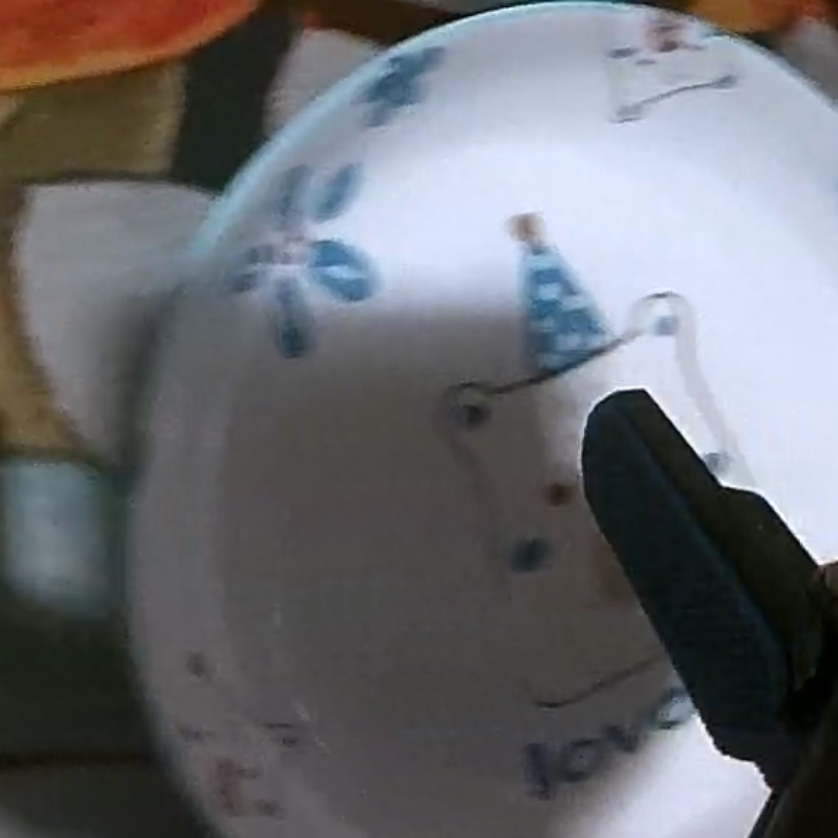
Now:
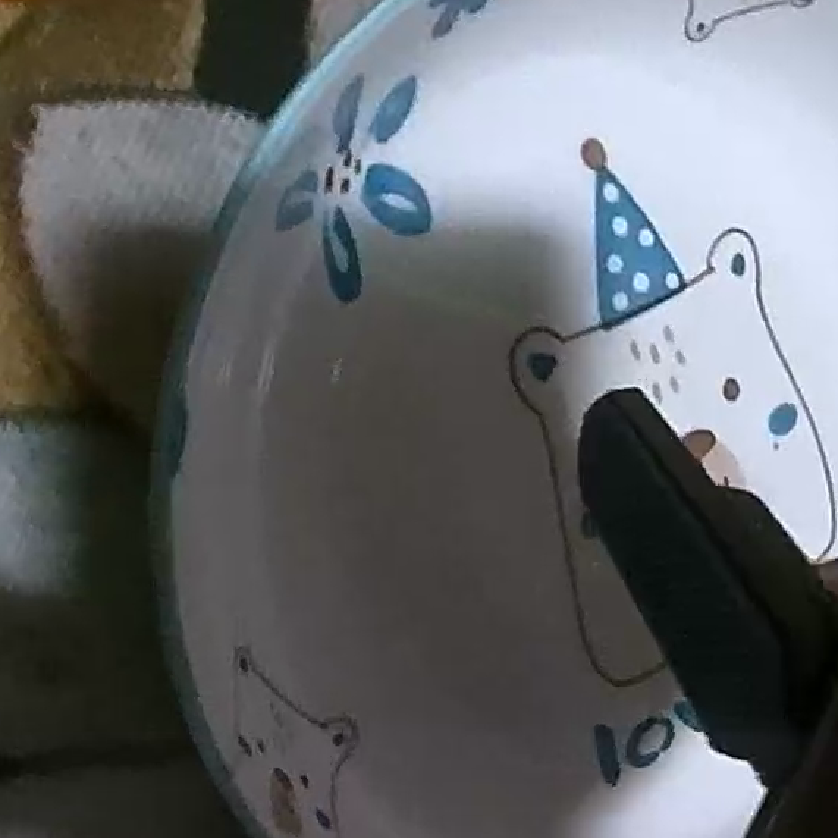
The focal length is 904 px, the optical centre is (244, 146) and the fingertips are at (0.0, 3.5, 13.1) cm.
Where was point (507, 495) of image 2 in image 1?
[438, 531]
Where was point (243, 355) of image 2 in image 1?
[199, 405]
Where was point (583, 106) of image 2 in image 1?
[517, 184]
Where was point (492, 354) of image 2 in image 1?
[426, 406]
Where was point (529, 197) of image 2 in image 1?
[464, 267]
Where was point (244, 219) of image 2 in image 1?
[196, 288]
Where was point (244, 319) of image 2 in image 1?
[200, 373]
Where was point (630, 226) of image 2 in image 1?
[561, 291]
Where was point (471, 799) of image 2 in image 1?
[406, 803]
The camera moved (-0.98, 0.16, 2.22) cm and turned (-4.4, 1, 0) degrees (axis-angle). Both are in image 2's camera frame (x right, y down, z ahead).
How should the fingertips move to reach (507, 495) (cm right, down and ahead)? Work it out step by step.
In image 1: (438, 531)
Lens distortion: large, but it mostly cancels out here
With the camera's turn undone = (438, 531) rotated by (4.4, -1, 0) degrees = (416, 450)
Parallax in x = 416 - 507 = -91 px
Pixels from centre = 416 - 244 = 172 px
Depth = (focal length * move right - pixels from centre * move ahead) / parallax = (904 * (-0.98) - 172 * 2.22) / (-91) = (-885.92 - 381.84) / (-91) = -1267.76 / (-91) = 13.9 cm
Right of the camera: about 4.4 cm
Down from the camera: about 5.9 cm
From the fingertips = (right, down, depth) - fingertips = (4.4, 5.9, 13.9) - (0.0, 3.5, 13.1) = (4.4, 2.4, 0.8) cm
Would closing now pinch that exact spot? no
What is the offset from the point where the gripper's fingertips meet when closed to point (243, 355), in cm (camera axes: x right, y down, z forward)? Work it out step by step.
In image 1: (199, 405)
Lens distortion: small
With the camera's turn undone = (199, 405) rotated by (4.4, -1, 0) degrees = (184, 332)
Parallax in x = 184 - 243 = -59 px
Pixels from centre = 184 - 244 = -60 px
Depth = (focal length * move right - pixels from centre * move ahead) / parallax = (904 * (-0.98) - (-60) * 2.22) / (-59) = (-885.92 - (-133.2)) / (-59) = -752.72 / (-59) = 12.8 cm
Right of the camera = (x - centre x) * depth / focal length = (243 - 244) * 12.8 / 904 = 0.0 cm
Down from the camera = (y - centre y) * depth / focal length = (355 - 146) * 12.8 / 904 = 3.0 cm
From the fingertips = (right, down, depth) - fingertips = (0.0, 3.0, 12.8) - (0.0, 3.5, 13.1) = (0.0, -0.5, -0.3) cm
Would closing now pinch that exact spot? yes
